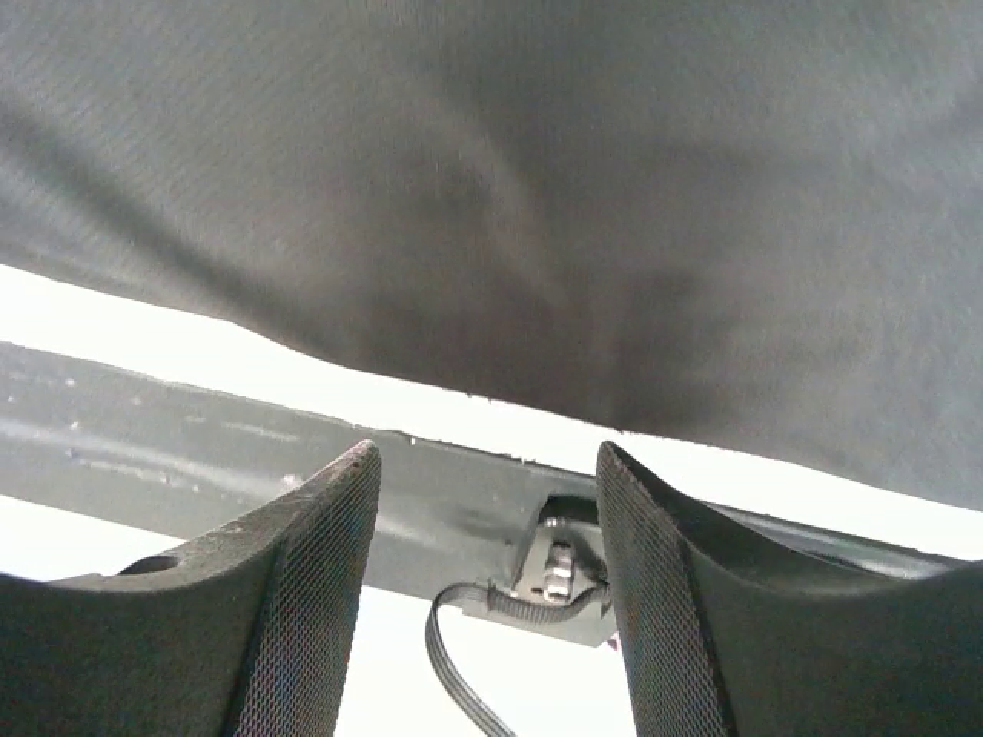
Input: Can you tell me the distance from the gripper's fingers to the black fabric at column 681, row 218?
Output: The gap between the jaw tips and the black fabric at column 681, row 218 is about 0.072 m.
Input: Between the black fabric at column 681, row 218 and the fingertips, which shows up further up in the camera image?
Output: In the camera image, the black fabric at column 681, row 218 appears further up.
